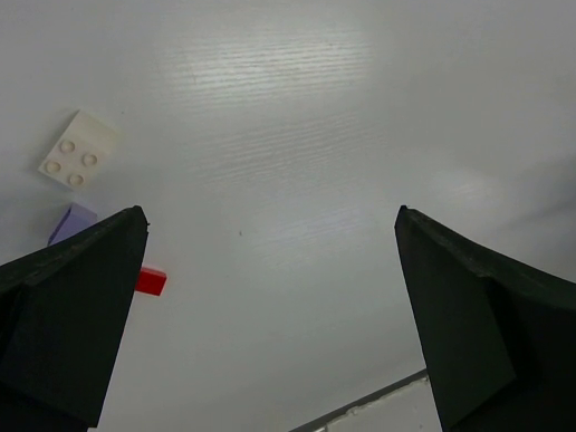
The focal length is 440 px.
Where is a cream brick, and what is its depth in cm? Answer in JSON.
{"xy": [76, 151], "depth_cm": 30.0}
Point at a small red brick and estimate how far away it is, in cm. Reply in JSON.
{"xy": [152, 281], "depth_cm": 33.3}
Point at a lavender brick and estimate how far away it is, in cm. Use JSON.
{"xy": [68, 222], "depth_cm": 28.5}
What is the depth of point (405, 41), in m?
0.402
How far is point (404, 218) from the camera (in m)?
0.141
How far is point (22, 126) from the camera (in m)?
0.291
